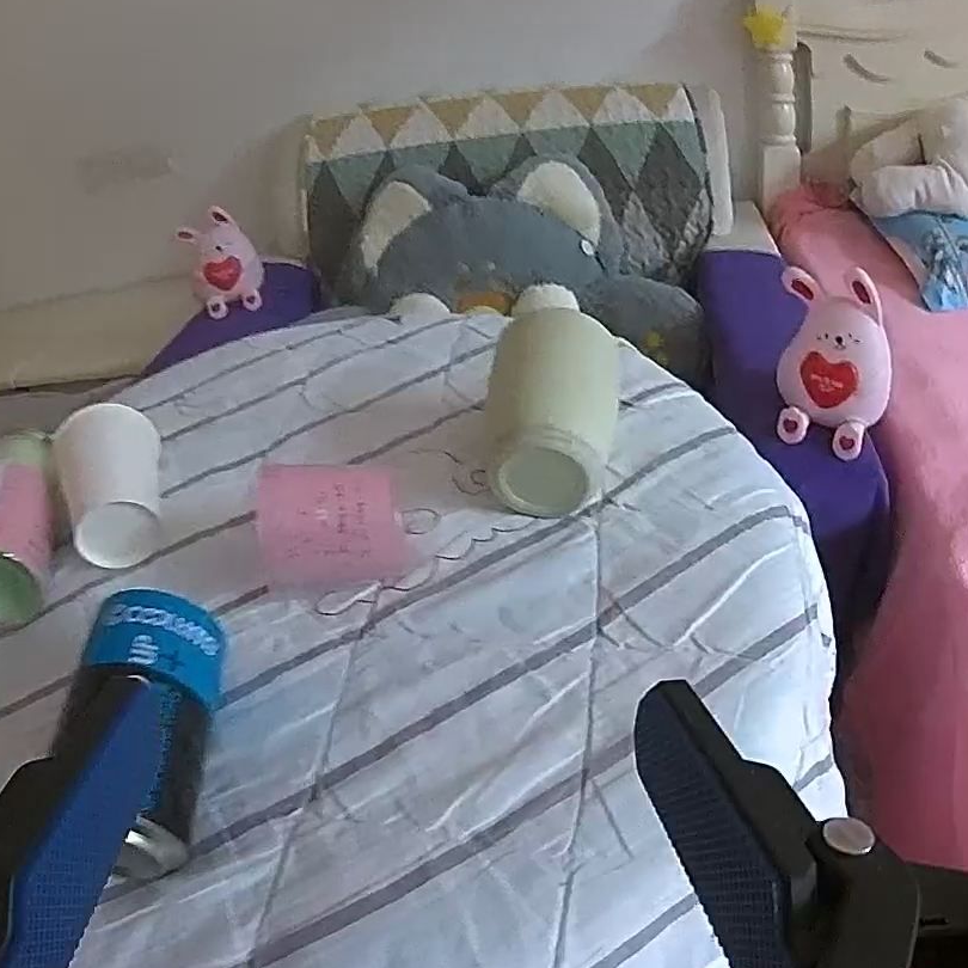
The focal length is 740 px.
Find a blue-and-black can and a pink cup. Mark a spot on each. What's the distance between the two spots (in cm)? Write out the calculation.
Blue-and-black can: at (159, 637), depth ≈ 28.6 cm
Pink cup: at (325, 524), depth ≈ 33.9 cm
Offset across the image ≈ 7.8 cm
Depth offset = 33.9 - 28.6 = 5.3 cm
Distance = √(offset across the image² + depth offset²) = √(7.8² + 5.3²) = 9.4 cm
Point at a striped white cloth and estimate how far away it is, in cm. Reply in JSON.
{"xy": [432, 912], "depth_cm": 22.6}
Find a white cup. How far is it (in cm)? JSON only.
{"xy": [106, 448], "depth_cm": 41.4}
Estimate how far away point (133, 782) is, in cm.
10.3
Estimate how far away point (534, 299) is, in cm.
95.0
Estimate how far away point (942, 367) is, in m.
0.640
